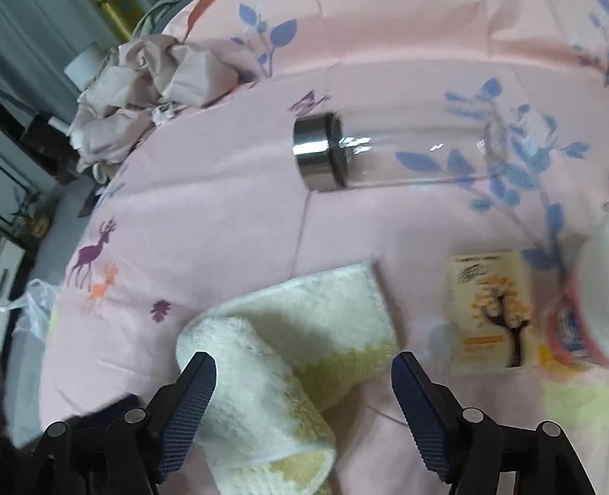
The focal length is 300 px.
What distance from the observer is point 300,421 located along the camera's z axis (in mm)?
132

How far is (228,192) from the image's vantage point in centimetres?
30.5

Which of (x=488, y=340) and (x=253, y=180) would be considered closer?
(x=488, y=340)

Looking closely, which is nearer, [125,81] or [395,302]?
[395,302]

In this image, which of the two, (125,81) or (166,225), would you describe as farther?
(125,81)

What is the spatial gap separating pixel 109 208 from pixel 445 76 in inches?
20.19

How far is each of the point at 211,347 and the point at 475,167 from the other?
0.812 ft

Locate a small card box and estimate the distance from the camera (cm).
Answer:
(490,310), 14.4 cm

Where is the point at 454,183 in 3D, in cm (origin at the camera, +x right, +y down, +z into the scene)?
(12.6, -5.7, 22.5)

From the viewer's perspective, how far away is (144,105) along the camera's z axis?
451 mm

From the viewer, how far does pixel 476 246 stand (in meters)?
0.192

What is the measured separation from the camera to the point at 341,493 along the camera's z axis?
13.6cm

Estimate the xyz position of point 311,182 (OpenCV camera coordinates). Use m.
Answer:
(0.006, -0.053, 0.240)

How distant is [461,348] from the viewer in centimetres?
14.1

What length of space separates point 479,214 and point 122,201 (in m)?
0.446

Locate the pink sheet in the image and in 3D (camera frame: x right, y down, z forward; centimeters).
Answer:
[221, 219], at (-8.2, -2.9, 28.8)

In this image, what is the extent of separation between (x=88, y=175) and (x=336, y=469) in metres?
1.483

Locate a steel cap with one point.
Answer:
(316, 153)

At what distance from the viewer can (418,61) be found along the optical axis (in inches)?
13.59

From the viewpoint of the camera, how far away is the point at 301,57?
1.424 feet
